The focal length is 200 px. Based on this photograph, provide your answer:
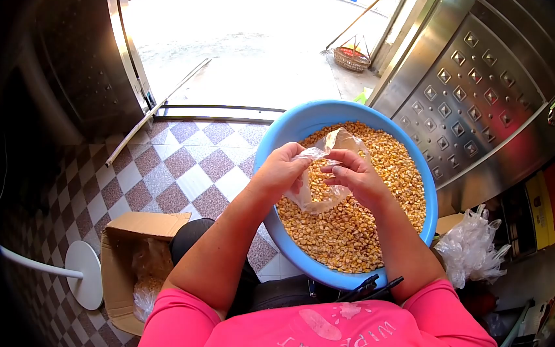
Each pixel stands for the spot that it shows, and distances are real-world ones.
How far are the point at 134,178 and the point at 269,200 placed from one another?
87.6 cm

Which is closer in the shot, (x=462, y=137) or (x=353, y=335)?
(x=353, y=335)

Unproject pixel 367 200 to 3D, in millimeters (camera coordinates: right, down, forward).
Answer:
(157, 48, 323)

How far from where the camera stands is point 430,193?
1.336ft

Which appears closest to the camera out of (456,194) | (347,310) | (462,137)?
(347,310)

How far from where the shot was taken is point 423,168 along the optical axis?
43.9 centimetres

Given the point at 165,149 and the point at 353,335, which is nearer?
the point at 353,335

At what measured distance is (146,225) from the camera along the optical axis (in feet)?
1.65

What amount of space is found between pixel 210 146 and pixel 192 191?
25.0cm

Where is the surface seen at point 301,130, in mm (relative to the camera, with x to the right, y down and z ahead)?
(60, -106, 490)

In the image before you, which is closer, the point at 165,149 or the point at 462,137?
the point at 462,137

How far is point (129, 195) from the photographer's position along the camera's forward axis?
774 millimetres

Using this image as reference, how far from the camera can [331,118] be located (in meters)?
0.51

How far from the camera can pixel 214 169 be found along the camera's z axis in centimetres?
91.0

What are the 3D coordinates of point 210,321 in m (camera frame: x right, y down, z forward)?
(-0.098, 0.205, 0.212)

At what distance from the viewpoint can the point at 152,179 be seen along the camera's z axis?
83.0cm

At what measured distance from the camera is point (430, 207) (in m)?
0.39

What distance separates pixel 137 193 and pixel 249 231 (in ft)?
2.61

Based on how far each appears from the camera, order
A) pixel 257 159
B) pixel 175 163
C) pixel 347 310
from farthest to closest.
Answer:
pixel 175 163 → pixel 257 159 → pixel 347 310

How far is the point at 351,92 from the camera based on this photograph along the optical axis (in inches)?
63.52

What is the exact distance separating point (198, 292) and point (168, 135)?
3.057 feet

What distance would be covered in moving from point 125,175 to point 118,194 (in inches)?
4.08

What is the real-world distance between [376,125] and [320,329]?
506 millimetres
